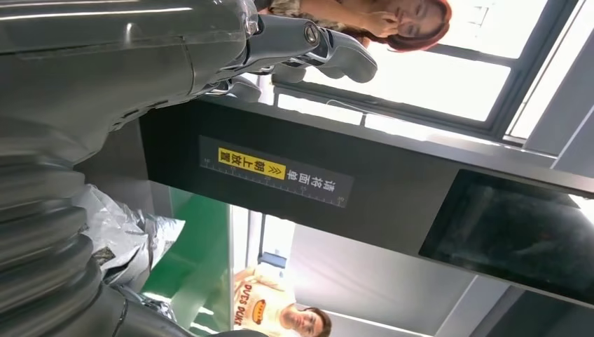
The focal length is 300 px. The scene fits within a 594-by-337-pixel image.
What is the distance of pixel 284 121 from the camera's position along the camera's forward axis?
233mm

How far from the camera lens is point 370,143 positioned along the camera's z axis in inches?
8.70
